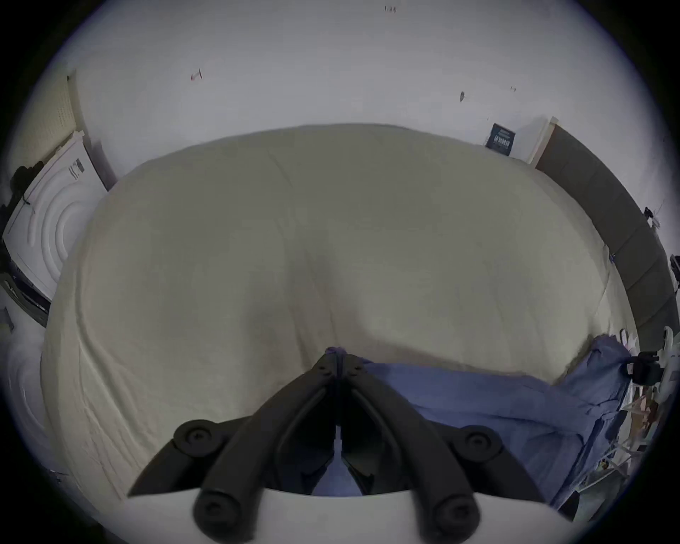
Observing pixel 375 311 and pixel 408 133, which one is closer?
pixel 375 311

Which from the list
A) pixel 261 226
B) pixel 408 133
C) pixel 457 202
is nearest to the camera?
pixel 261 226

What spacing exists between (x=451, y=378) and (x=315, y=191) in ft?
1.043

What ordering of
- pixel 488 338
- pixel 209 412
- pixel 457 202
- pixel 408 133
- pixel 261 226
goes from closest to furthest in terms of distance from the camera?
pixel 209 412
pixel 488 338
pixel 261 226
pixel 457 202
pixel 408 133

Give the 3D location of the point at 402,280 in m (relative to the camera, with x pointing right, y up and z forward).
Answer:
(0.071, -0.008, 0.223)

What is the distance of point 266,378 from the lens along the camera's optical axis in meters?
0.159

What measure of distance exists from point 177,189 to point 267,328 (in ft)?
1.363

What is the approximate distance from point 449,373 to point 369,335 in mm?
89

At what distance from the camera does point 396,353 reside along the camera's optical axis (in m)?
0.178

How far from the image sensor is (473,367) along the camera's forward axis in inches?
6.65

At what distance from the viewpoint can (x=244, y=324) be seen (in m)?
0.185

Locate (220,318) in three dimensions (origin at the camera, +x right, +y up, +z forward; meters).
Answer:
(-0.127, -0.048, 0.186)

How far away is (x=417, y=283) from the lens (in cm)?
22.1

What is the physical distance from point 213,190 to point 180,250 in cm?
15.6

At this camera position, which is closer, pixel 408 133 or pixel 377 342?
pixel 377 342

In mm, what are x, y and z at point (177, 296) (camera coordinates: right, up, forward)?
(-202, -30, 195)

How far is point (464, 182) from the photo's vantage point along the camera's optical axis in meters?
0.376

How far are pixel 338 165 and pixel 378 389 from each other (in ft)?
1.304

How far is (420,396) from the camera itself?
153mm

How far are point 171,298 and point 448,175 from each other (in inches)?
22.13

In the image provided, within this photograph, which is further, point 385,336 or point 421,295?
point 421,295

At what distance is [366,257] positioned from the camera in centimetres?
23.8

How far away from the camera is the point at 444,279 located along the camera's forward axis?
0.742ft
